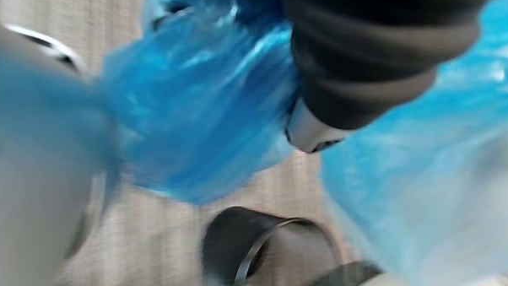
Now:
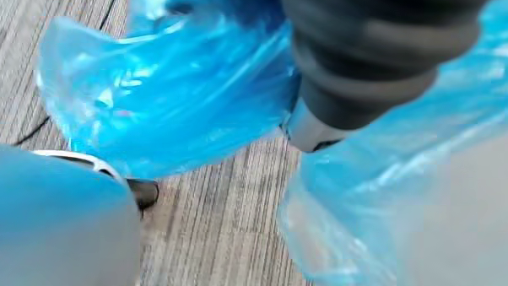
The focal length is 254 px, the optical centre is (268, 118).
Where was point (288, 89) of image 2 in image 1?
moved
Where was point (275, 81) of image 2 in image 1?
moved
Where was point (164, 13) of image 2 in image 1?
moved
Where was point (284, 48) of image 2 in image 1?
moved
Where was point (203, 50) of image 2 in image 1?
moved
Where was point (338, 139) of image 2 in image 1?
on the gripper
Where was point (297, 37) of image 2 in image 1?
on the gripper
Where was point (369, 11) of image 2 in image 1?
on the gripper
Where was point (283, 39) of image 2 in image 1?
moved
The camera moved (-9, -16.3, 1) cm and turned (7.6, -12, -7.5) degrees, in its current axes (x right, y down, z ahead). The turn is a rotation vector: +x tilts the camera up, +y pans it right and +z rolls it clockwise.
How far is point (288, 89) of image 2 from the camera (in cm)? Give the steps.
Same point in image 1: it moved, so can't triangulate
Depth by eye ≈ 8.4 cm
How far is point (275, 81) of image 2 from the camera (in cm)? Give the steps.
Same point in image 1: it moved, so can't triangulate
Depth by eye ≈ 8.2 cm
